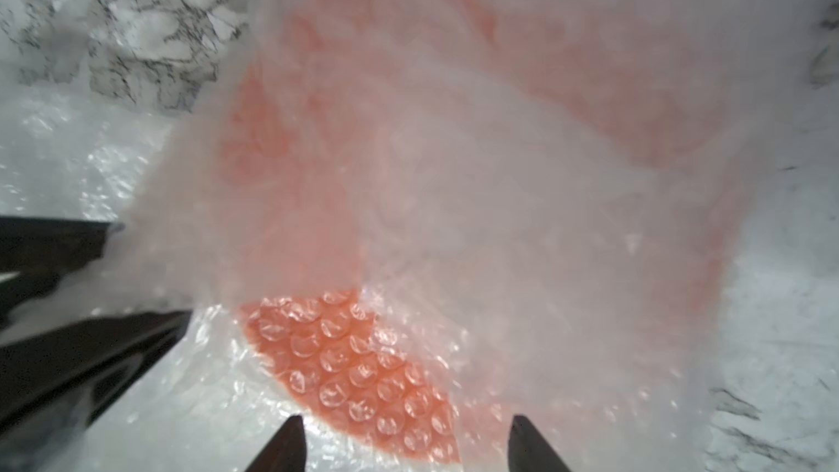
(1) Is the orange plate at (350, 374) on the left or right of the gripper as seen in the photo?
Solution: Left.
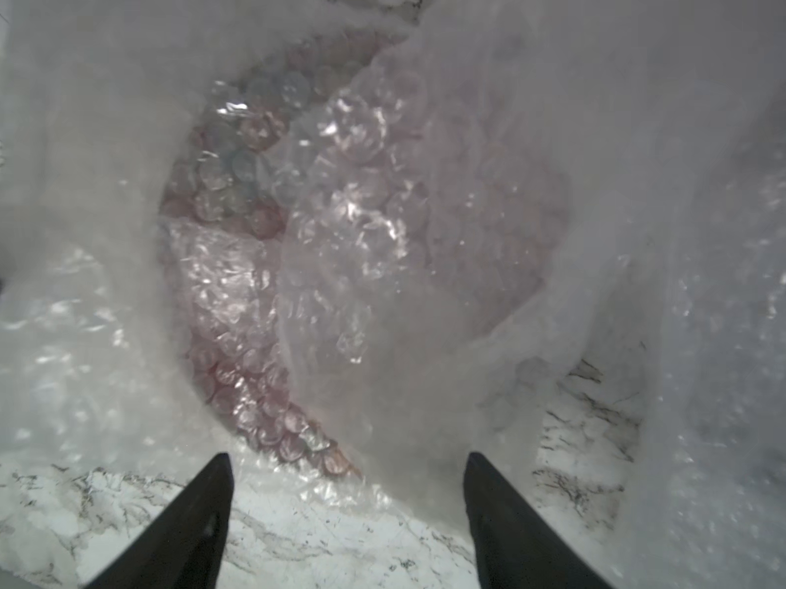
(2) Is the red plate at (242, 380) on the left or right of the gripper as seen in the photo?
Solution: Left.
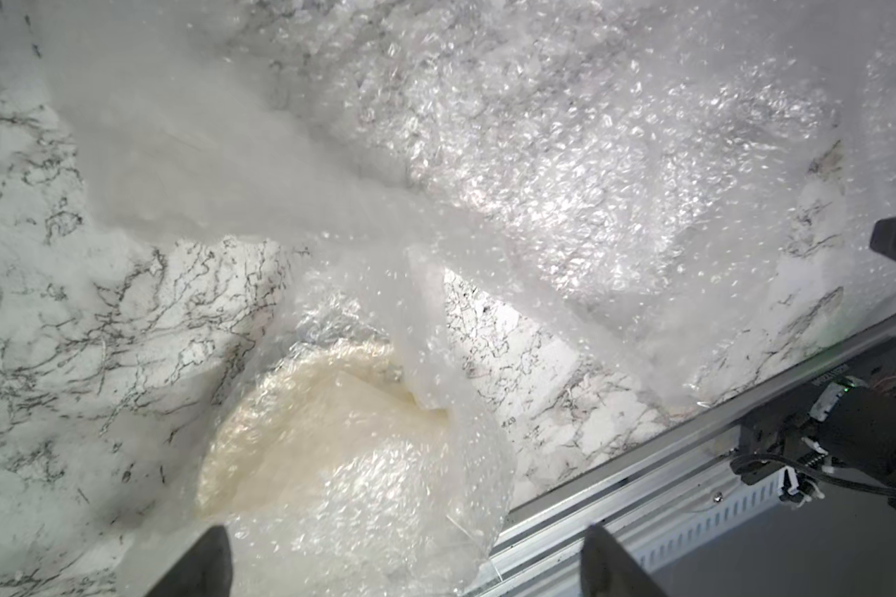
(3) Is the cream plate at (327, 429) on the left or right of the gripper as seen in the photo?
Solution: Left.
